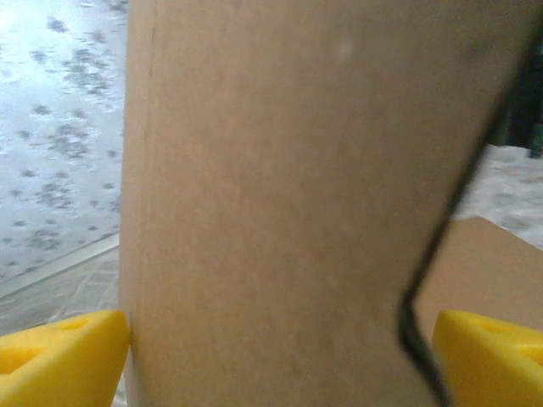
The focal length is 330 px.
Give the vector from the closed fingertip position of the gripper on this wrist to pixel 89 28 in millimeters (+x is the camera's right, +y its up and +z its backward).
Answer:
(-167, 191, -200)

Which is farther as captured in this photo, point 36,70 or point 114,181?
point 114,181

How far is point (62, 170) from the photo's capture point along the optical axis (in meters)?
0.39

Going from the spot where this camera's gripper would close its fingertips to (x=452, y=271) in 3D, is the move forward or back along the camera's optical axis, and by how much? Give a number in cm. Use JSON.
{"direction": "forward", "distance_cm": 19.6}

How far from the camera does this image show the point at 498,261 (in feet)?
0.96

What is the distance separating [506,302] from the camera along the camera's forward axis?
0.864 ft

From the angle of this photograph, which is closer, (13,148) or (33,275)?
(13,148)

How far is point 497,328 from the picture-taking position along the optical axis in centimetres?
7.8

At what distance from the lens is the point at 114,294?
437mm

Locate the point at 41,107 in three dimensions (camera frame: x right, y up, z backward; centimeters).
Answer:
(-23.1, 9.5, -32.4)

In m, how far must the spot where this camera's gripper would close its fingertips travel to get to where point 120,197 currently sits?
0.42

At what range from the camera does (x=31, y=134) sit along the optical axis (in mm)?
340

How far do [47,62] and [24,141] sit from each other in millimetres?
94

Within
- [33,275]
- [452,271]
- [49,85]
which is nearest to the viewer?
[452,271]

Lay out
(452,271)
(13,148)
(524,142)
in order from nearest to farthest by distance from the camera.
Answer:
(524,142) < (452,271) < (13,148)

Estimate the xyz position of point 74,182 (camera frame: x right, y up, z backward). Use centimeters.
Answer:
(-24.7, 2.6, -40.5)

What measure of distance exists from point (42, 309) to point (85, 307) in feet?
0.19

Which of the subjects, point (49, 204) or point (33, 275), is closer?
point (49, 204)

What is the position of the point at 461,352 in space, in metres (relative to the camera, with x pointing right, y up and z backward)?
(0.046, -0.036, -0.081)

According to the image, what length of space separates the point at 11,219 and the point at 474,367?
0.50 m

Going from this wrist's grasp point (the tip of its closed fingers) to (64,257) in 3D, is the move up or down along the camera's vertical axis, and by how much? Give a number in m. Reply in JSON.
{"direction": "down", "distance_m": 0.044}

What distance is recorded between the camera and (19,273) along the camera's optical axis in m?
0.48

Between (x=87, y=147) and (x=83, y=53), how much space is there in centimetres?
11.1

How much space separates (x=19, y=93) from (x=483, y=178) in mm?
568

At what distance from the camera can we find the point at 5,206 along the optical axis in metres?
0.39

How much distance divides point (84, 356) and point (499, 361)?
9.0cm

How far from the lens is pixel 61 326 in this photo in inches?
3.17
